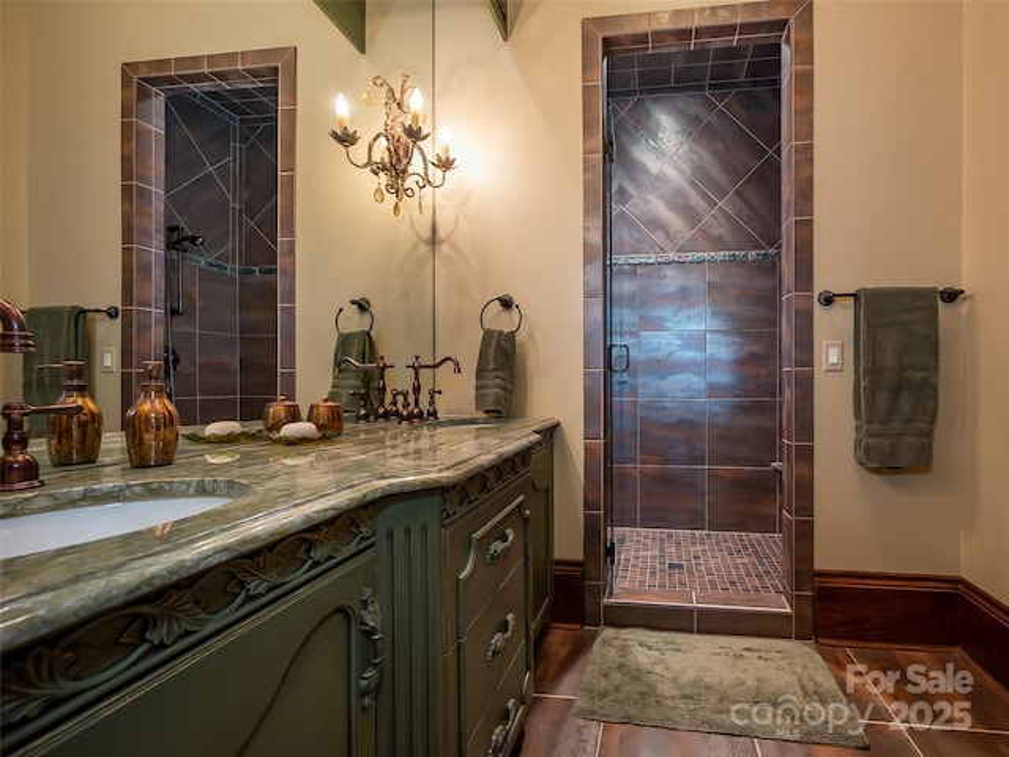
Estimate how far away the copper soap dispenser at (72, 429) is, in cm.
104.4
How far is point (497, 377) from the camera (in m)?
2.572
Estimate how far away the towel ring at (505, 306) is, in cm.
272.3
